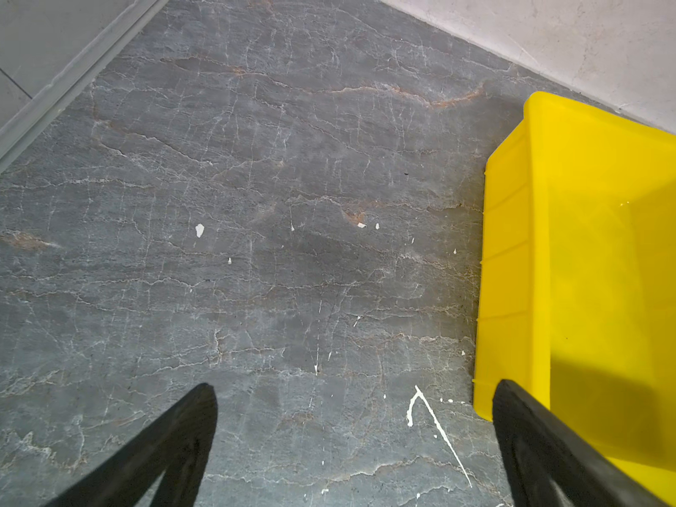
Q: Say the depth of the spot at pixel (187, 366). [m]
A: About 0.206 meters
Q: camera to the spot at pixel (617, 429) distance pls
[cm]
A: About 21.7 centimeters
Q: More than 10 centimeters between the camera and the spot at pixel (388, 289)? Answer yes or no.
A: Yes
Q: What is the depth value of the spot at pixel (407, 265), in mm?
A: About 242 millimeters
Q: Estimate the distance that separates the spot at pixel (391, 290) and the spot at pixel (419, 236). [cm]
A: About 5.4 centimeters
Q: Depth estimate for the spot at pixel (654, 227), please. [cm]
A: About 25.4 centimeters
